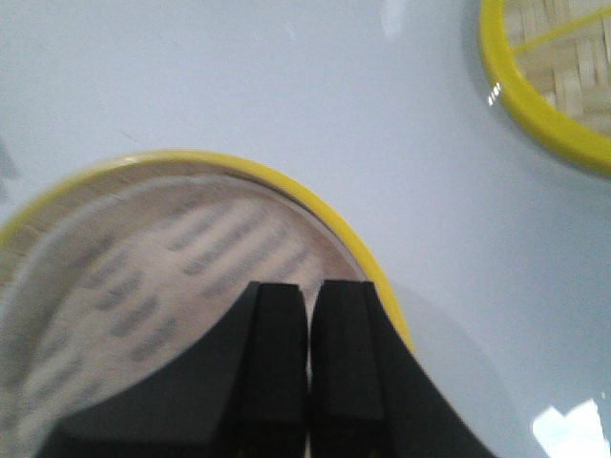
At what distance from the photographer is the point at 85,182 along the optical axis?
237 mm

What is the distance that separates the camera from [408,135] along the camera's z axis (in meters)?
0.349

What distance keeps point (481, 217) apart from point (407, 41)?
15.2 cm

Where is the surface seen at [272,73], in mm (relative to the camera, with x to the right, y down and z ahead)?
(-27, -109, 380)

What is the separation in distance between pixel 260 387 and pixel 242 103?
0.321 meters

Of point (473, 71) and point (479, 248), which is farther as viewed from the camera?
point (473, 71)

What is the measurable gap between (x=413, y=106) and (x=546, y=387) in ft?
0.685

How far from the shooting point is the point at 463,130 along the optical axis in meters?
0.345

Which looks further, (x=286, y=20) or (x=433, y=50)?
(x=286, y=20)

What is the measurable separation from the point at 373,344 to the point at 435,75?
12.22 inches

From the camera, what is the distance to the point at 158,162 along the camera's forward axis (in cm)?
24.1

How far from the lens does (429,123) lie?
0.350 m

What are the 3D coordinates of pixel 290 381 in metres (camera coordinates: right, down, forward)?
(-0.003, 0.030, 0.081)

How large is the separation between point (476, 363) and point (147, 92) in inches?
12.66

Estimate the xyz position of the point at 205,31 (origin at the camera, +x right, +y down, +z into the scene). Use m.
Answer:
(-0.086, -0.150, 0.400)

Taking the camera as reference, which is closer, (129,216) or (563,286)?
(129,216)

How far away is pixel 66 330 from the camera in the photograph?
0.239 meters

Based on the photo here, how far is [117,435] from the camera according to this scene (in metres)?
0.060

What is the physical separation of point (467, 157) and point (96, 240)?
0.249 metres

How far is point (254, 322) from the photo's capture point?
97 mm

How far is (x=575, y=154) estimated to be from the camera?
319 millimetres

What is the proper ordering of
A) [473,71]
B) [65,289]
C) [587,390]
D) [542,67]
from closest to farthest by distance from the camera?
1. [65,289]
2. [587,390]
3. [542,67]
4. [473,71]

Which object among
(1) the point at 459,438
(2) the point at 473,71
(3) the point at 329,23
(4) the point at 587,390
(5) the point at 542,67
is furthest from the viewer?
(3) the point at 329,23
